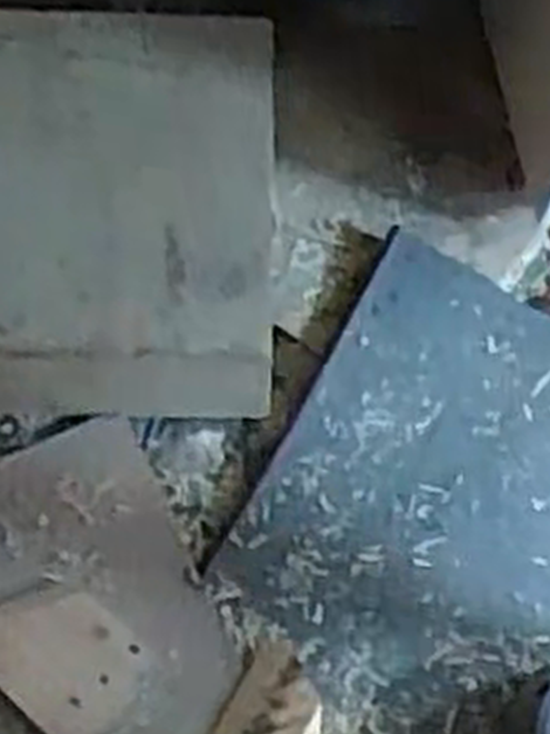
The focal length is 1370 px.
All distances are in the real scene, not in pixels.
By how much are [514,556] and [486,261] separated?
0.895ft

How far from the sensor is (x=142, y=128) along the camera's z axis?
3.807 feet

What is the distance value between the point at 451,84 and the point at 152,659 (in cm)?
57.8

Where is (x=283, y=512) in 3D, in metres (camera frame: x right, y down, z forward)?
(0.007, 0.123, 1.151)

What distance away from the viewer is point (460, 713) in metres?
1.082

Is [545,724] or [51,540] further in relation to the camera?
[51,540]

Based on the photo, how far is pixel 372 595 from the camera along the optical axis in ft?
3.674

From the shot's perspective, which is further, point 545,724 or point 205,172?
point 205,172

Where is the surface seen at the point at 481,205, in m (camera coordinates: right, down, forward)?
(0.189, -0.147, 1.267)

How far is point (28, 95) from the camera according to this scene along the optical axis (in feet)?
3.810

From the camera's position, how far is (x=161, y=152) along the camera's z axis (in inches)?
45.13

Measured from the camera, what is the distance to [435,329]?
120.6 cm

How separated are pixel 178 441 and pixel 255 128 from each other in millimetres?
272

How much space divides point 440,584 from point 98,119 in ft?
1.561

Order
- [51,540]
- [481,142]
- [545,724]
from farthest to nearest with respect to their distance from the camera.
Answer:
[481,142] > [51,540] > [545,724]

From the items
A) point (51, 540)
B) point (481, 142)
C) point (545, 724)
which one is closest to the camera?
point (545, 724)

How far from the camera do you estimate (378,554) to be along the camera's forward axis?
44.66 inches

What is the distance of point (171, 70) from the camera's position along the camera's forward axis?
3.851 feet

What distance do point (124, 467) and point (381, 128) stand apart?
1.266 feet

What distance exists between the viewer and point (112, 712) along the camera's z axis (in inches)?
42.48

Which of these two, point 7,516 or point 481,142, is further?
point 481,142

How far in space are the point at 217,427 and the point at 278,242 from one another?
0.185 m

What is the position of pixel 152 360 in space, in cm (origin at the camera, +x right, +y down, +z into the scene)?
(-9.4, -0.4, 106.8)
